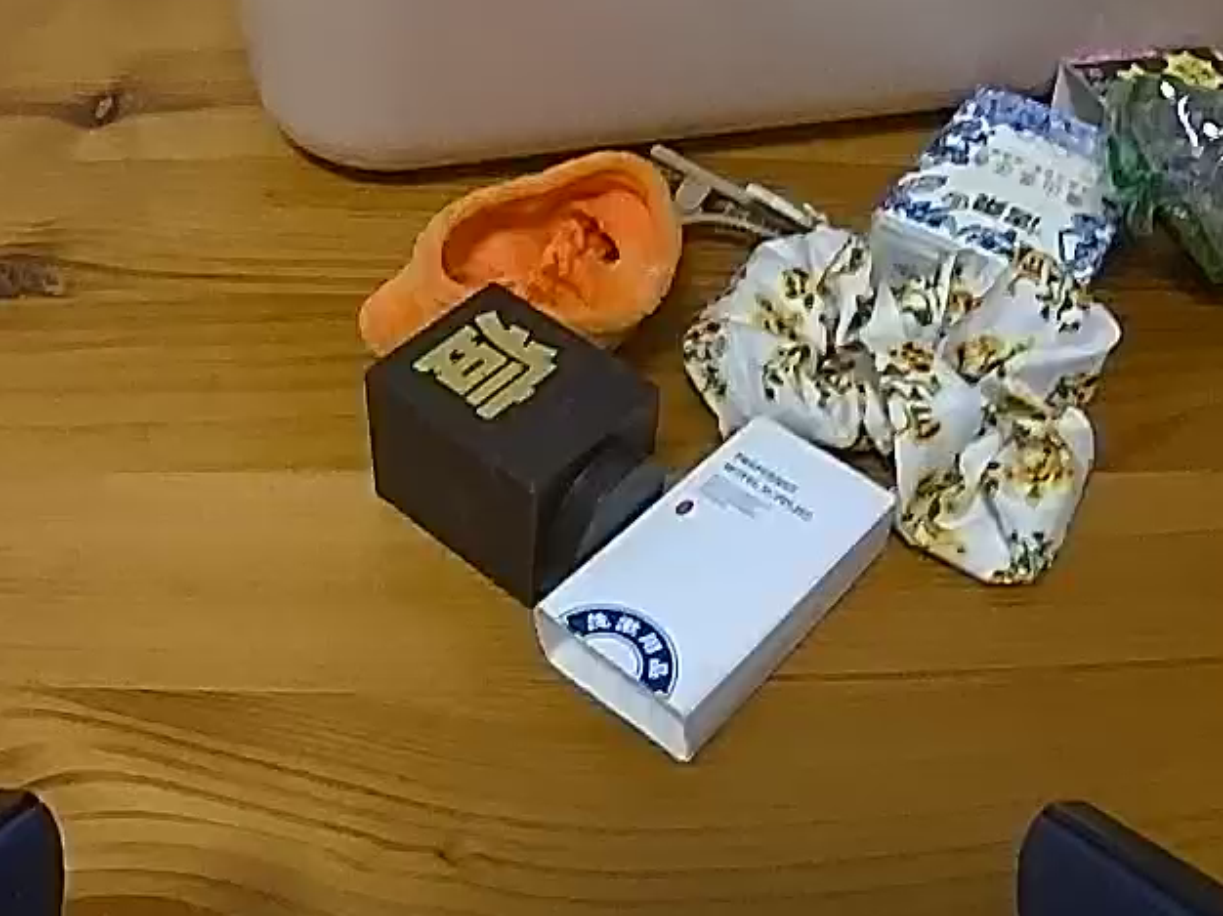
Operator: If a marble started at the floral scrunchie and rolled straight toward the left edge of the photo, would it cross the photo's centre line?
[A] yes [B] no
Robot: A
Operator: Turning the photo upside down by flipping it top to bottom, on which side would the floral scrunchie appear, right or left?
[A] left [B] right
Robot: B
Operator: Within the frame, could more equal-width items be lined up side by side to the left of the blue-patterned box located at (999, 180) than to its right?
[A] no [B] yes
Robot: B
